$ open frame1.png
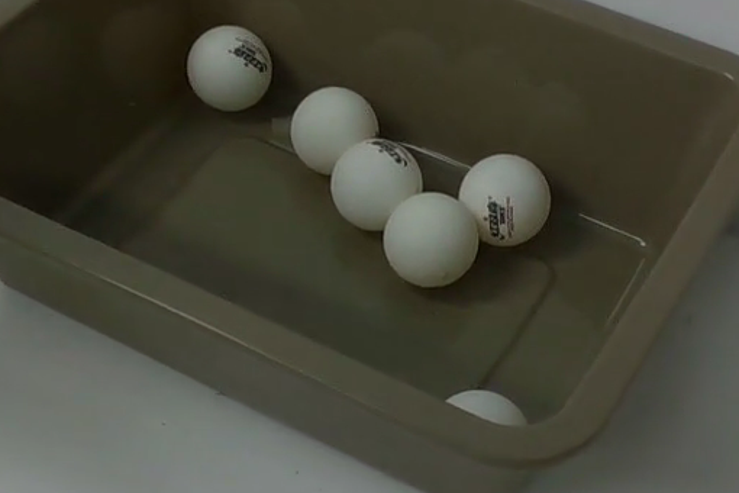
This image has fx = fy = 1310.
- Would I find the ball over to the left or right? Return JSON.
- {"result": "left"}
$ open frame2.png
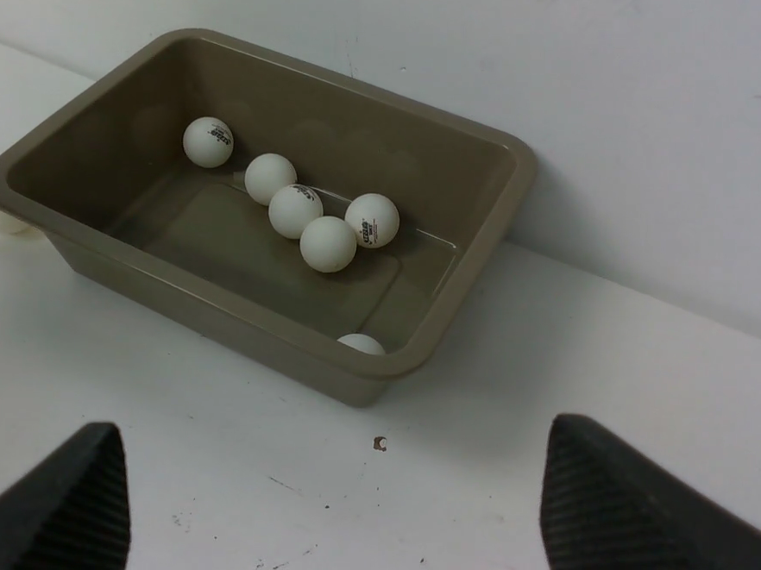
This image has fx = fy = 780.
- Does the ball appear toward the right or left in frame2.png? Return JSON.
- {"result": "left"}
